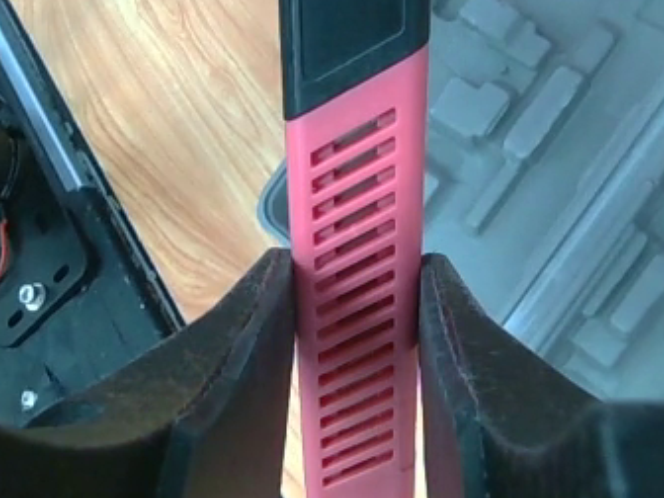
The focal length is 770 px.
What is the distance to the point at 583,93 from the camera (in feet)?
0.97

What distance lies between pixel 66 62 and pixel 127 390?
0.41 metres

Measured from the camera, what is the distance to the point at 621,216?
0.27 m

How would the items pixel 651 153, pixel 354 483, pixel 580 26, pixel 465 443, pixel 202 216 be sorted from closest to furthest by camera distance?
pixel 465 443 → pixel 354 483 → pixel 651 153 → pixel 580 26 → pixel 202 216

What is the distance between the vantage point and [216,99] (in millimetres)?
395

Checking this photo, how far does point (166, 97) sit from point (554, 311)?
0.786ft

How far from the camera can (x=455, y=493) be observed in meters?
0.07

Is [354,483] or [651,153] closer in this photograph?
[354,483]

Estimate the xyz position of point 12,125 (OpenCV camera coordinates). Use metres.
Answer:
(-0.179, -0.070, 0.441)

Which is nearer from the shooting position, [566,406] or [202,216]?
[566,406]

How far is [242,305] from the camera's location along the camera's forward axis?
115 mm

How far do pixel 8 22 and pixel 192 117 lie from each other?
176 millimetres

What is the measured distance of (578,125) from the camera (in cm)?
29.5

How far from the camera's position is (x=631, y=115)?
0.925 feet

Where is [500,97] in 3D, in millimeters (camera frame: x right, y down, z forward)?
(68, -61, 301)

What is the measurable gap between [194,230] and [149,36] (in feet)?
0.40

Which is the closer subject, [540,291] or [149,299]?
[540,291]

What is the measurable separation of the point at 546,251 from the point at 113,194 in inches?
9.62

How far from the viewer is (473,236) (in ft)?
1.00

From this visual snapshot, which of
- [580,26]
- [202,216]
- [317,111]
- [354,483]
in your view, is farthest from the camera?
[202,216]

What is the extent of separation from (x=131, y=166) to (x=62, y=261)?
2.33 inches

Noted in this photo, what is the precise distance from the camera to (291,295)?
129mm

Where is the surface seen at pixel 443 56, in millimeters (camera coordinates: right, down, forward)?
(48, -83, 323)
